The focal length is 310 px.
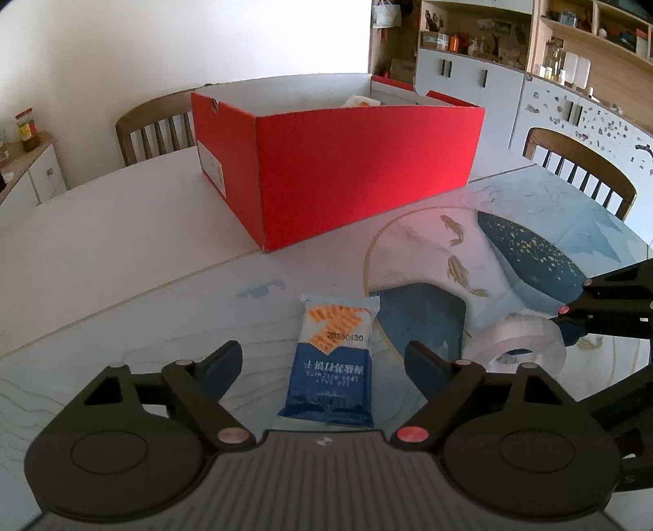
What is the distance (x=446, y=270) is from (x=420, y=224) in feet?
0.214

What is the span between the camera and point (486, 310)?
201 millimetres

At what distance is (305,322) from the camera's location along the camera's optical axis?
0.563 feet

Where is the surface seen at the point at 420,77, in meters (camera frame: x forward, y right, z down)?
(2.146, 0.840, -1.680)

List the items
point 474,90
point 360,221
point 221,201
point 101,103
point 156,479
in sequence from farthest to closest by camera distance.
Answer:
point 474,90
point 101,103
point 221,201
point 360,221
point 156,479

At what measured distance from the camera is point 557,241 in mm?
277

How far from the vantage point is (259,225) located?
22.6 centimetres

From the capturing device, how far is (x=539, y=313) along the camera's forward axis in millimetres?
197

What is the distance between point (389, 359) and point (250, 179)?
0.152 metres

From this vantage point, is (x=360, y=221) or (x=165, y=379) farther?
(x=360, y=221)

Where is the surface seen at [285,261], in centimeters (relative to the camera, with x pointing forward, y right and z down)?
(23.4, -2.9, -0.8)

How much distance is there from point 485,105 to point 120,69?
7.388ft

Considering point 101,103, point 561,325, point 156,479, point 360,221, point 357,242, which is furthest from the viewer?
point 101,103

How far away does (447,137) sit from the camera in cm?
27.1

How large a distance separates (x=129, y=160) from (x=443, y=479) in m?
1.021

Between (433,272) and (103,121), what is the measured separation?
109.1 centimetres

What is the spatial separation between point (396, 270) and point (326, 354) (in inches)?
4.02

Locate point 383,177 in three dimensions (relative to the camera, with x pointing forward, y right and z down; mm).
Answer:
(258, 54, -84)

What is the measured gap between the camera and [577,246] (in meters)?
0.275

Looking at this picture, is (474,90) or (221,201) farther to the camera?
(474,90)

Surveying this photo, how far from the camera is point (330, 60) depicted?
103.3 centimetres

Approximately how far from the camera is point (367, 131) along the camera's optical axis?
21.4 cm

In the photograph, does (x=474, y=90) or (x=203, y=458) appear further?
(x=474, y=90)
